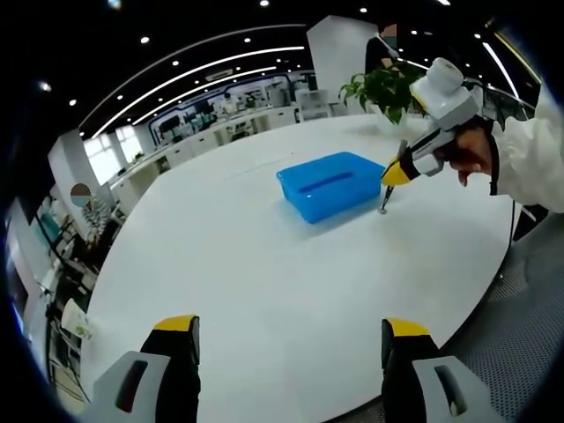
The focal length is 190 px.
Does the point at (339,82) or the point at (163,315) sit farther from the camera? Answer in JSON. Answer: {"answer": "point at (339,82)"}
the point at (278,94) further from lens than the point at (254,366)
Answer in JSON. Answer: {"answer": true}
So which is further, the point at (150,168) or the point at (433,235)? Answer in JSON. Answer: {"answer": "point at (150,168)"}
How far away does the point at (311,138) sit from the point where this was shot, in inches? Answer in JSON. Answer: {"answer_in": 26.4}
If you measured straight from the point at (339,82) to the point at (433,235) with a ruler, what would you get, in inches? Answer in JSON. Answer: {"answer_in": 128.7}
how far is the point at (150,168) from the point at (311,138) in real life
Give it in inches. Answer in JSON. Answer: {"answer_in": 137.6}
